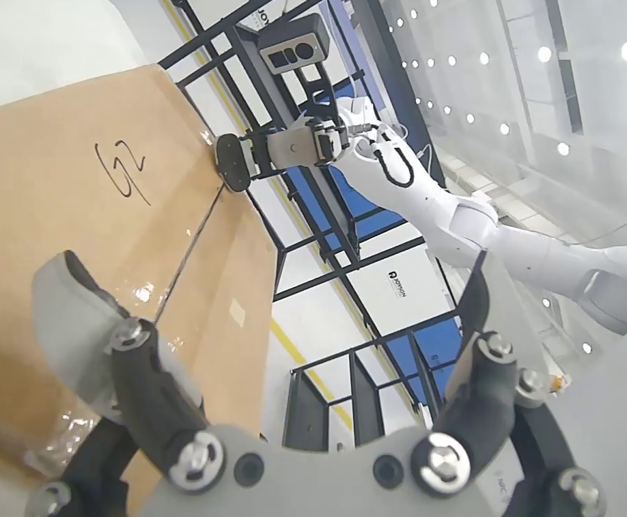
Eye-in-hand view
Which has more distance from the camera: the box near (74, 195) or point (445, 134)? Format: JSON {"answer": "point (445, 134)"}
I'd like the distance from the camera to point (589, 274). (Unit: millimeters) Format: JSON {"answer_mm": 495}
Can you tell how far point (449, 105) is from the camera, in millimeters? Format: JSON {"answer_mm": 5521}
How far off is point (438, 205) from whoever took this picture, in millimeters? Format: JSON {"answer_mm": 504}
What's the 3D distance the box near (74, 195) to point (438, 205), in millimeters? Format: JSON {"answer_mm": 470}
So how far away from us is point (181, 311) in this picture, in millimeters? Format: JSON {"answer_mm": 206}
